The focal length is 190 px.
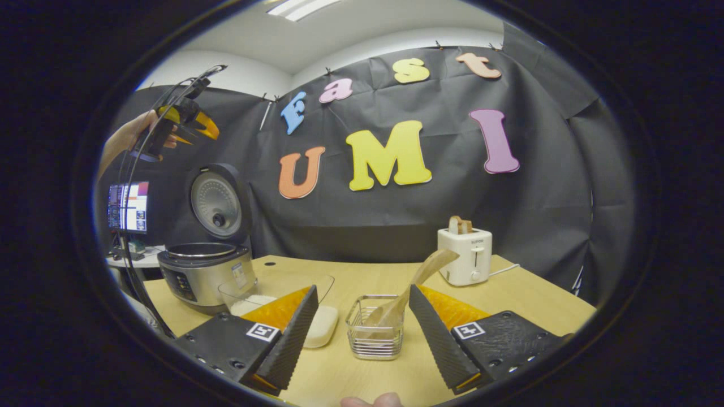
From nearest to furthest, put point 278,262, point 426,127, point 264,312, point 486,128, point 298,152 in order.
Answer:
point 264,312 < point 486,128 < point 426,127 < point 278,262 < point 298,152

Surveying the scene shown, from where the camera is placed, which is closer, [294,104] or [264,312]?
[264,312]

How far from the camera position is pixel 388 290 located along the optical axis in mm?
464

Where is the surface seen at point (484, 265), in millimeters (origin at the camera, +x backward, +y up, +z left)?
(-392, -134, -326)

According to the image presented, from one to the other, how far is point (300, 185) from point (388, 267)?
0.639 metres

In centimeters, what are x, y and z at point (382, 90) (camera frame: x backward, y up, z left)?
(-72.2, 74.8, -11.8)

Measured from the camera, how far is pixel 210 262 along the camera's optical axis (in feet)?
0.844

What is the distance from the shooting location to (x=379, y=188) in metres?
0.724

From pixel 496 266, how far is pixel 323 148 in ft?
3.199

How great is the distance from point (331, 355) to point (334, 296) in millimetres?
242

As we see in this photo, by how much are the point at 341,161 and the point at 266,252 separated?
78.6 cm

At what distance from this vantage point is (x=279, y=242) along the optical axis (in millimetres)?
1012

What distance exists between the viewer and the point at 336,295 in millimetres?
452

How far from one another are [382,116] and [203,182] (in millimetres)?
756

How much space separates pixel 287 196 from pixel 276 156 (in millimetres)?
376

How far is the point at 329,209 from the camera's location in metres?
0.831

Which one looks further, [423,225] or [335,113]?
[335,113]

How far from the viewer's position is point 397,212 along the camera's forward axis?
0.690m

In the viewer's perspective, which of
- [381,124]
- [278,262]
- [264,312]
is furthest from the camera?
[278,262]

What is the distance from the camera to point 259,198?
1.052 m

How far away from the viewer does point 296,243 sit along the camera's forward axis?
0.940 metres

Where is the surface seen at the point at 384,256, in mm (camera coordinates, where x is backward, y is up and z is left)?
(-749, -170, -103)

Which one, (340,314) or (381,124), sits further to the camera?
(381,124)
